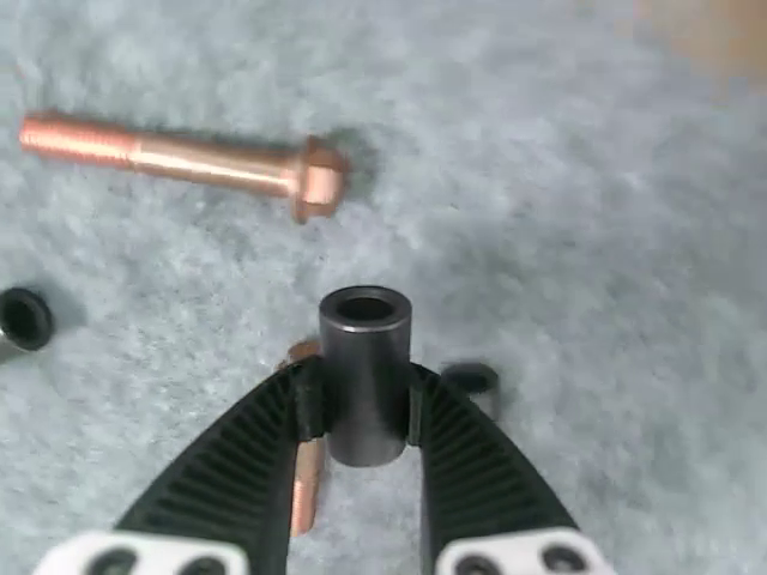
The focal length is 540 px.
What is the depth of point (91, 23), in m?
0.120
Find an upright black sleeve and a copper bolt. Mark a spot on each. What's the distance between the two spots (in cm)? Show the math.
Upright black sleeve: pixel (367, 359), depth ≈ 11.1 cm
Copper bolt: pixel (180, 159), depth ≈ 12.4 cm
Offset in the image plane ≈ 6.2 cm
Depth offset = 12.4 - 11.1 = 1.3 cm
Straight-line distance = √(offset in the image plane² + depth offset²) = √(6.2² + 1.3²) = 6.3 cm
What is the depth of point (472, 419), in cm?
10.8
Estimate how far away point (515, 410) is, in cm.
16.8
